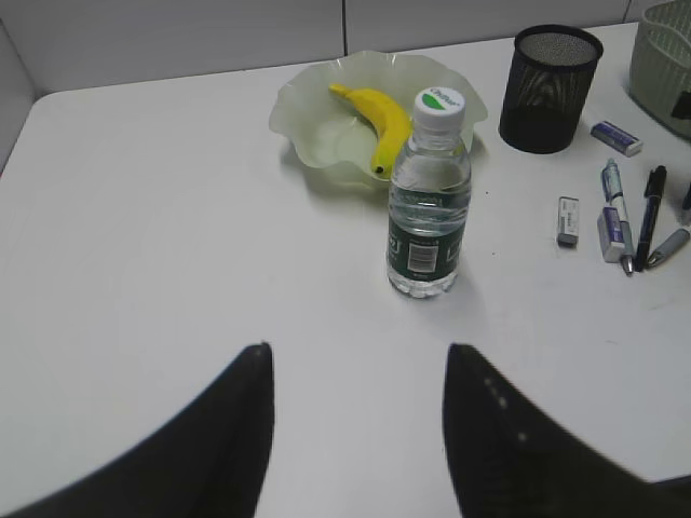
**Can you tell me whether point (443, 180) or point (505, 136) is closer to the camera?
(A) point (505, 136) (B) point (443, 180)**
B

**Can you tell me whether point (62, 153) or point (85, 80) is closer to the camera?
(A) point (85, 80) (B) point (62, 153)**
B

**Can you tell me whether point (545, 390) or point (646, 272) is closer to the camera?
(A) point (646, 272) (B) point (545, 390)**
B

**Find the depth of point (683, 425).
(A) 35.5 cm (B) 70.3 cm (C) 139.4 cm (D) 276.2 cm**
A

